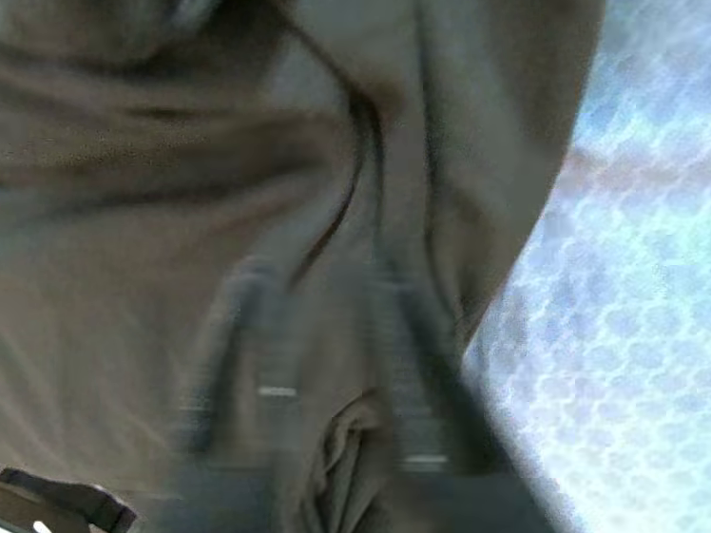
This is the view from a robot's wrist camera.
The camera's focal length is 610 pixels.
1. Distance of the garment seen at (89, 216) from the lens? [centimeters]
15.3
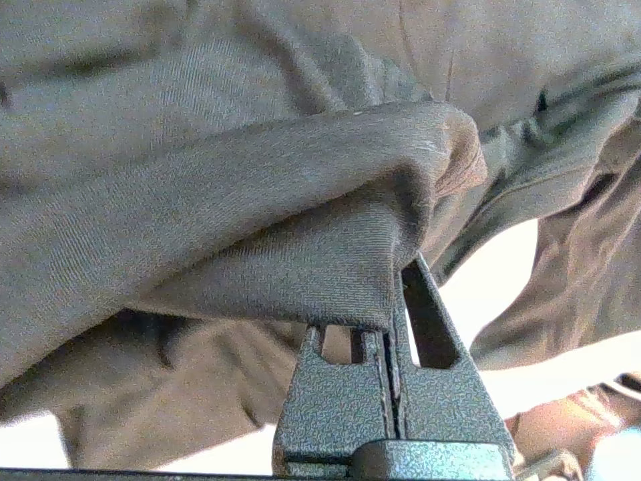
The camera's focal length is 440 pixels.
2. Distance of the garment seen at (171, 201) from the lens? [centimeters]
13.0
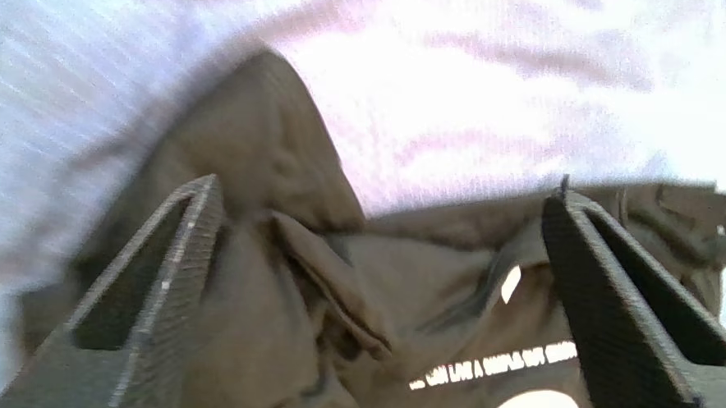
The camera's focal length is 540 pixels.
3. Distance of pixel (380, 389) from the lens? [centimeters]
26.5
